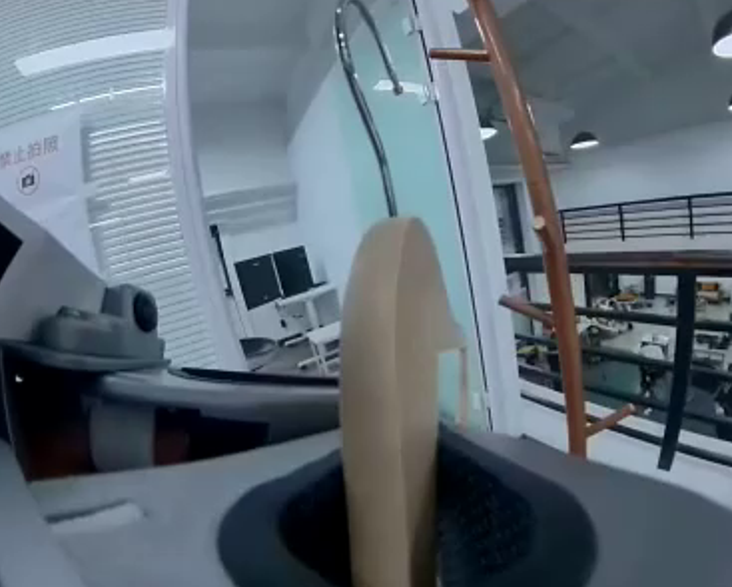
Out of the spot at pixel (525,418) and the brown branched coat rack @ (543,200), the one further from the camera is the spot at pixel (525,418).
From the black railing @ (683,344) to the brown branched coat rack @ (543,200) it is 0.95 m.
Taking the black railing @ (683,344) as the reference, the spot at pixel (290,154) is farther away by 3.01 m.
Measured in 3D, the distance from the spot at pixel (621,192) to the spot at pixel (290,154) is 6.31 m.
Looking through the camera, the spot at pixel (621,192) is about 4.64 m away.
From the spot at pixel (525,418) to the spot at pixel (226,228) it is 3.93 m.
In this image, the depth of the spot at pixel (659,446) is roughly 0.84 m.
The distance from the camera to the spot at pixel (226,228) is 3.84 m.
